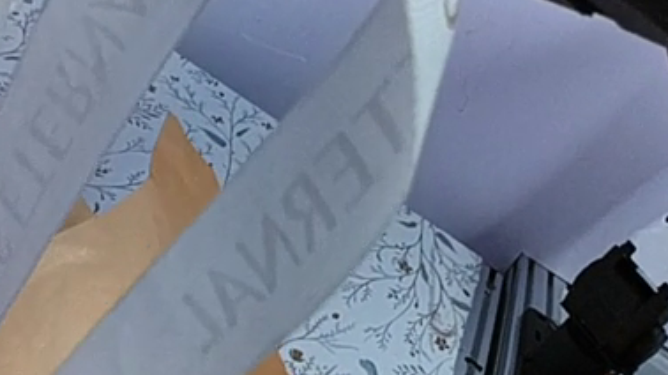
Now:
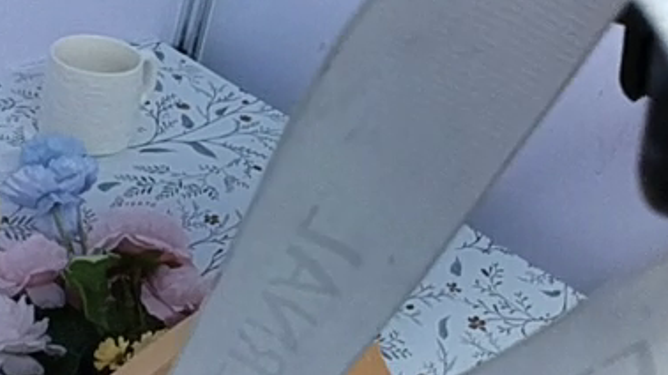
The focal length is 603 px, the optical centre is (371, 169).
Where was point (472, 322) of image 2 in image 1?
hidden
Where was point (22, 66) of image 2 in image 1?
out of view
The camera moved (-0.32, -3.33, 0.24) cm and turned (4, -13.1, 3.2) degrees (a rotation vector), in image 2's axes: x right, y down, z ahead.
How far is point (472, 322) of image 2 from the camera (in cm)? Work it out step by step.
In image 1: hidden, so can't triangulate
Estimated depth ~ 51.5 cm
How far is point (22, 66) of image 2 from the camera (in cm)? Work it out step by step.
In image 1: out of view, so can't triangulate
Estimated depth ~ 60.5 cm
